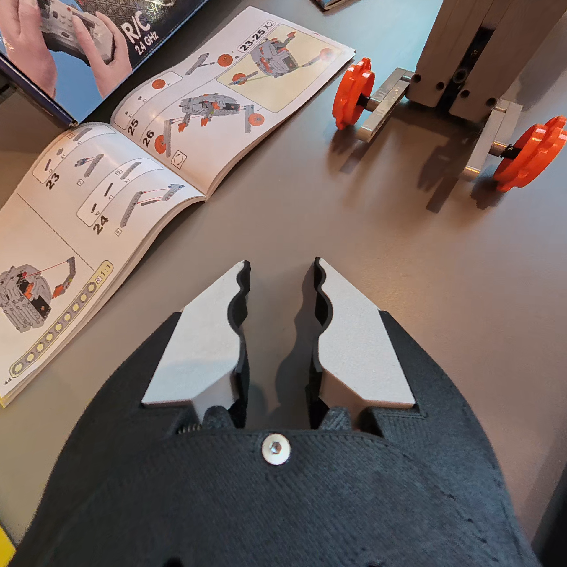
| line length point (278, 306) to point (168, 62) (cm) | 25.6 |
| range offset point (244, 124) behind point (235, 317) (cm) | 8.4 |
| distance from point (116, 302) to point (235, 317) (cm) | 11.0 |
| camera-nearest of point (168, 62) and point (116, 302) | point (116, 302) |
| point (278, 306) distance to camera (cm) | 15.0 |
